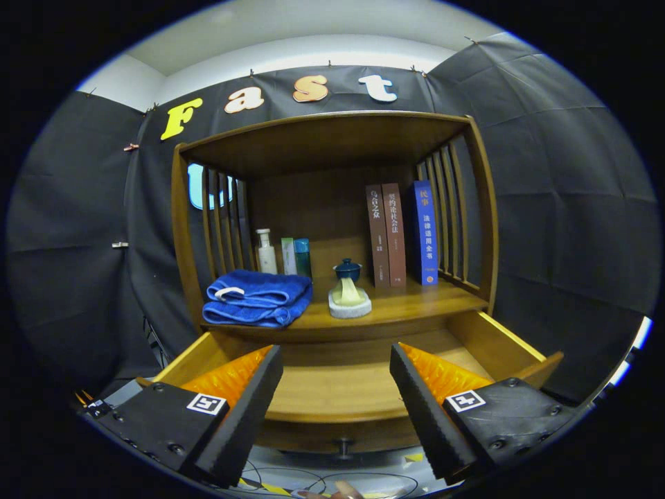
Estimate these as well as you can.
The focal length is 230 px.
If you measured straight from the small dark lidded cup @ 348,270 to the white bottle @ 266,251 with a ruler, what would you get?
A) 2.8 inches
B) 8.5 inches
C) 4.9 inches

B

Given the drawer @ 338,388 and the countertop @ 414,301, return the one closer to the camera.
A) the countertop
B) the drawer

B

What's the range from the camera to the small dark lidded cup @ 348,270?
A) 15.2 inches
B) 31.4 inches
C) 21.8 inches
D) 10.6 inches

C

